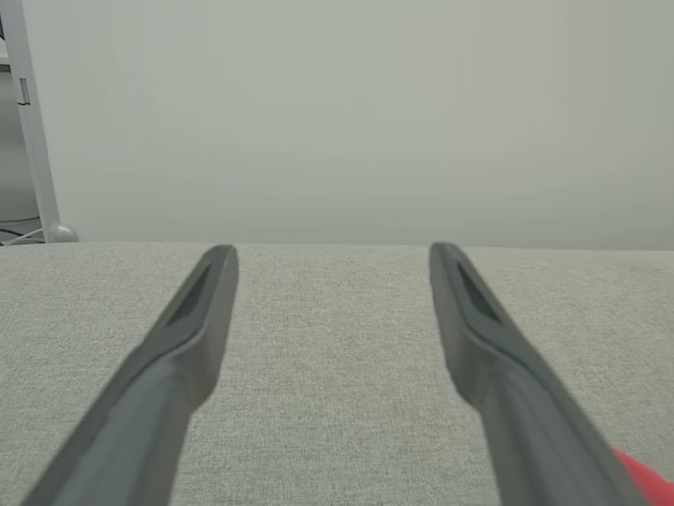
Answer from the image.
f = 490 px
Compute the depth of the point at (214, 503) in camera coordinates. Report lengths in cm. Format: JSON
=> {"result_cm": 22.0}
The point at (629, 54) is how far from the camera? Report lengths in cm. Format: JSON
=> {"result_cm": 57.0}
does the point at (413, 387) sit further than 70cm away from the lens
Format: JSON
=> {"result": false}
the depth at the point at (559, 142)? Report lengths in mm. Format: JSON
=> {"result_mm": 620}
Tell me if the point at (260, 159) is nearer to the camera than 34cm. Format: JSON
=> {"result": false}
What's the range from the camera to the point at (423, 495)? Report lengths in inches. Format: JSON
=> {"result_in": 9.3}
